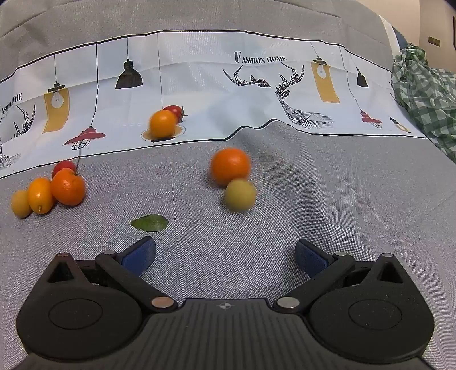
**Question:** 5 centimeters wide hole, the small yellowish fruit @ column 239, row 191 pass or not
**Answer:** Yes

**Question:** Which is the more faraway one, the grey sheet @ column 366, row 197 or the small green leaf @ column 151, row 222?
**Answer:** The grey sheet

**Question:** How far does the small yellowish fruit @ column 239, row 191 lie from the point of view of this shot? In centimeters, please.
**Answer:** 17.1 centimeters

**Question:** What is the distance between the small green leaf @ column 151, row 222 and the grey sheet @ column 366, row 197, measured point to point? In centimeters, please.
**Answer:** 21.6 centimeters

